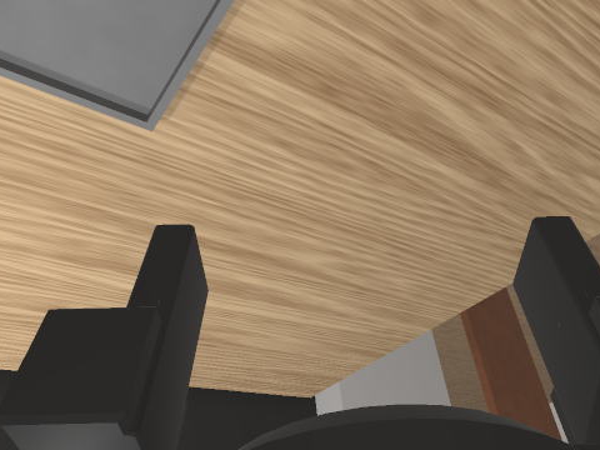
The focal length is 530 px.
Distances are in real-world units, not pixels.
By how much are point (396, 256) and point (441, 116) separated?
0.730ft

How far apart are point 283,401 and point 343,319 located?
1.066 ft

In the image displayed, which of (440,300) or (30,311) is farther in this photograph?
(440,300)

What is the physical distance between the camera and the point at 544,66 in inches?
15.85

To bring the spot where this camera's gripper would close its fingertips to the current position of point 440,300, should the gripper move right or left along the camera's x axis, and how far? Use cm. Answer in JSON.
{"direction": "right", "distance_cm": 18.3}

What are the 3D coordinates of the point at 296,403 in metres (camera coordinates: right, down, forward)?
(-0.005, 0.339, 1.003)

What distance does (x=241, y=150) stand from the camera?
0.448 m

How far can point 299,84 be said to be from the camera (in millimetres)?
396

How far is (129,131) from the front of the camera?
41.9 centimetres

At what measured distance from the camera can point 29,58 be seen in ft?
1.163

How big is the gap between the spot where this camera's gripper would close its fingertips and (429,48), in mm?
299

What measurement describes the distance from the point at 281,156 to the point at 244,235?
123 mm

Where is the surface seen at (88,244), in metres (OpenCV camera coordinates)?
(-0.211, 0.019, 0.536)

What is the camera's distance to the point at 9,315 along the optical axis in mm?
638

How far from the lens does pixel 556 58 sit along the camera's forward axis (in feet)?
1.302

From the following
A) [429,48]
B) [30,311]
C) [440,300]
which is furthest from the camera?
[440,300]

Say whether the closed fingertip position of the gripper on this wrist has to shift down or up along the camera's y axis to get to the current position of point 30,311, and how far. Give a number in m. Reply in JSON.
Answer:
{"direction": "down", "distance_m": 0.095}

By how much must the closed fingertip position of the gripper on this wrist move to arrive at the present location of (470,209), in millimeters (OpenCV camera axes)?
(167, -24, 428)

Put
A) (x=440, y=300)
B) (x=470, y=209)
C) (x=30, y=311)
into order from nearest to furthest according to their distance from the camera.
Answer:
(x=470, y=209)
(x=30, y=311)
(x=440, y=300)

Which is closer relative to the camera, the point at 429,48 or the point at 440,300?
the point at 429,48

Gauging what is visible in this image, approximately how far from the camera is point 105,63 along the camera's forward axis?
362mm

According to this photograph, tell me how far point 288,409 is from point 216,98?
733mm

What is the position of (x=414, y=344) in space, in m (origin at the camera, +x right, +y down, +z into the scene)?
(0.512, 0.535, 2.330)

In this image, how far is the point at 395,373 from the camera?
85.31 inches

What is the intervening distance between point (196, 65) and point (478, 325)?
203.7 cm

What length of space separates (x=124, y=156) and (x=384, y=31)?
0.231 m
